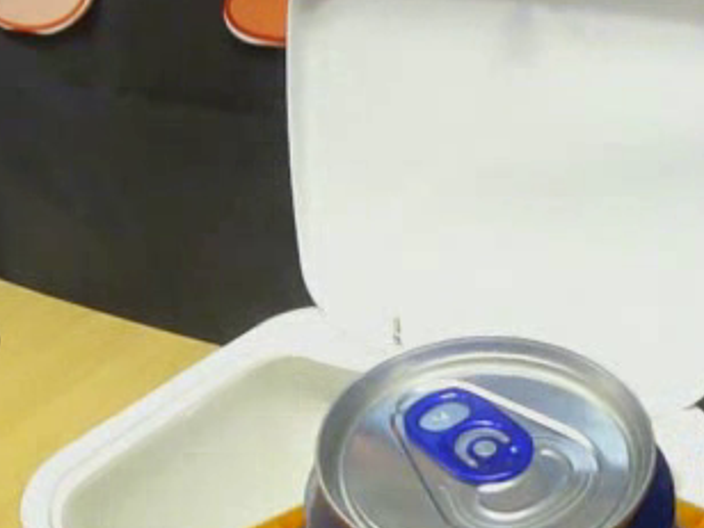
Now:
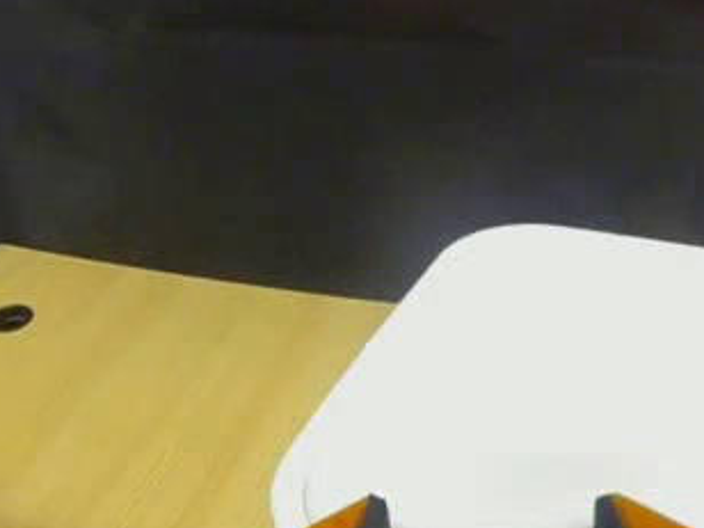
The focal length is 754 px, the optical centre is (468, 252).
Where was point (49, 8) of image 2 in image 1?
[36, 63]
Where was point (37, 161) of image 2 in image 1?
[20, 205]
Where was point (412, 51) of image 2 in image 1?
hidden
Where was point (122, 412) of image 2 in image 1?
[51, 441]
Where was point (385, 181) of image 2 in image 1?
hidden
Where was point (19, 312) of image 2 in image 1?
out of view
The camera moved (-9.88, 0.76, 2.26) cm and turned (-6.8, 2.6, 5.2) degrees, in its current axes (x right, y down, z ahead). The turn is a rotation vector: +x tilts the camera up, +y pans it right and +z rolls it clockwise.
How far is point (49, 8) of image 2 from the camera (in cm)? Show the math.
Match in image 1: (36, 63)
Lens distortion: too large to triangulate
Depth ≈ 56.3 cm
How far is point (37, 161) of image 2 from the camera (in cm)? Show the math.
Match in image 1: (20, 205)
Lens distortion: too large to triangulate
Depth ≈ 68.1 cm
